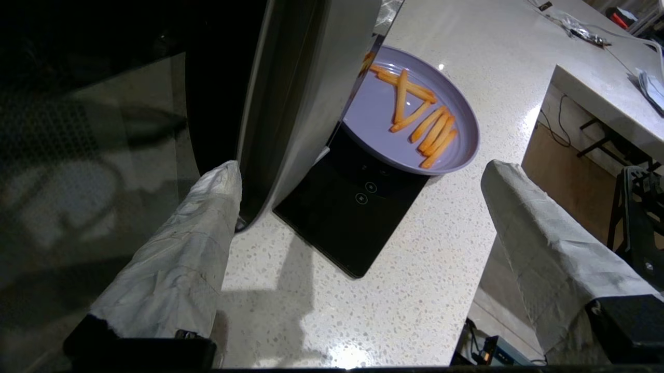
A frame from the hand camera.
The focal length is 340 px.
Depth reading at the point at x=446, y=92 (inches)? About 17.1 inches.
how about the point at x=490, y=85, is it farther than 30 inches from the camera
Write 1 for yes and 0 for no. 0
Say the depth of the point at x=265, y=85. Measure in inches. About 4.7 inches.
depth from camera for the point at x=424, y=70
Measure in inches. About 17.3 inches.
